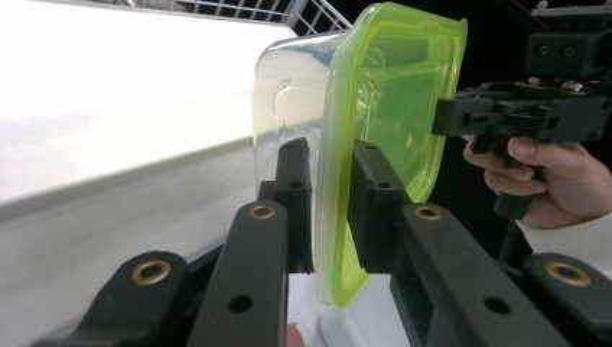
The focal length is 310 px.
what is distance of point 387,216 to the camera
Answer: 3.3 inches from the camera.
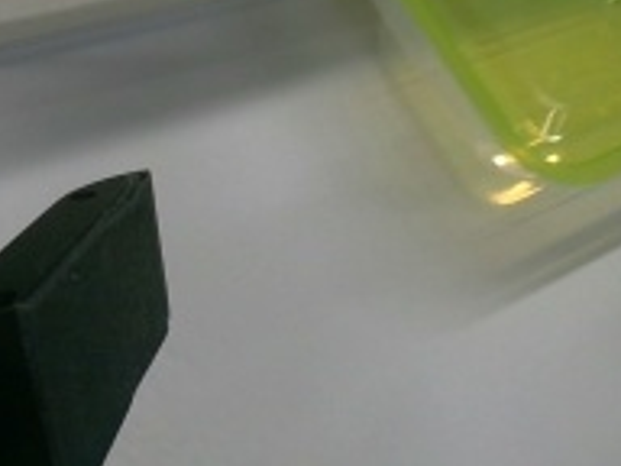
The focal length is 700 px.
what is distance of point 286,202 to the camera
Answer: 9.0 inches from the camera.
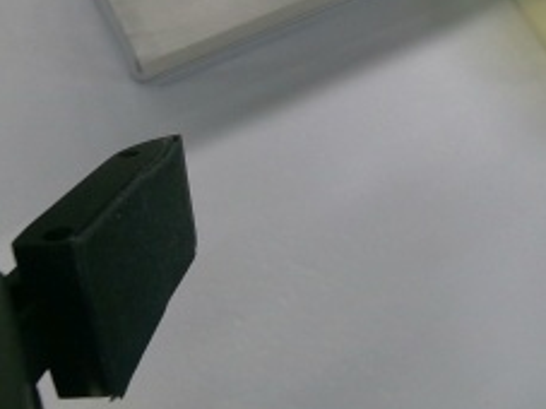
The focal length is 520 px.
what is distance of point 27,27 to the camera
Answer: 11.1 inches from the camera.
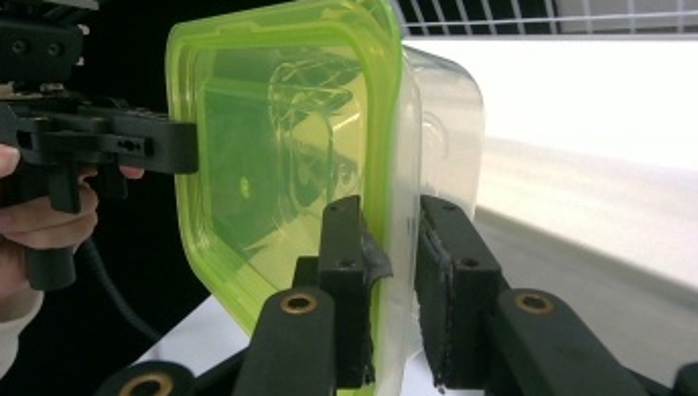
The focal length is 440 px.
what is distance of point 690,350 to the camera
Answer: 11.5 inches from the camera.
